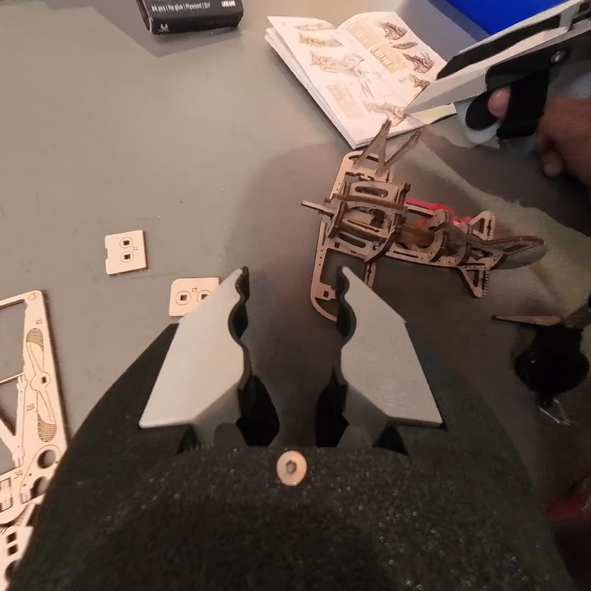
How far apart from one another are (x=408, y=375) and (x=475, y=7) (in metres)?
0.478

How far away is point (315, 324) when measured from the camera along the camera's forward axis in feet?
0.527

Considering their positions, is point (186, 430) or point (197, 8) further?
point (197, 8)

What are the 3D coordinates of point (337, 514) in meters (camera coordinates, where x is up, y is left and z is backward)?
(-0.038, -0.007, -0.044)

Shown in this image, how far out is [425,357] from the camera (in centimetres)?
7.9

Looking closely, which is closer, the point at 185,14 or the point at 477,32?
the point at 185,14

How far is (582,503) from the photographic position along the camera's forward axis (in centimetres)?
13.6

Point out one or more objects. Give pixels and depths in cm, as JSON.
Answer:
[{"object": "punched plywood sheet", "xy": [29, 383], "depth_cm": 13.5}, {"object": "half-built wooden plane model", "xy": [393, 230], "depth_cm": 13.2}, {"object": "dark cardboard box", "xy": [191, 14], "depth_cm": 23.1}, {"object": "booklet", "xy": [351, 73], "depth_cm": 24.4}]

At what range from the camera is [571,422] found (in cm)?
15.1

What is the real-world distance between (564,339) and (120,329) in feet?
0.928

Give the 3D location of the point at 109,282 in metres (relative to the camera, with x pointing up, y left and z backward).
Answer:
(0.009, 0.119, -0.159)

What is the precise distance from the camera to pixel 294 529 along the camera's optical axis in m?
0.042

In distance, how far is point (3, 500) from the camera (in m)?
0.117

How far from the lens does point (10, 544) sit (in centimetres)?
11.2

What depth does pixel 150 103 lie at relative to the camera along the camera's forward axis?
0.217 meters

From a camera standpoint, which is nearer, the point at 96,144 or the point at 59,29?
the point at 96,144

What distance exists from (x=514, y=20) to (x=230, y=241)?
1.354 ft

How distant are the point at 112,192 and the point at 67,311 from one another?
0.299 feet
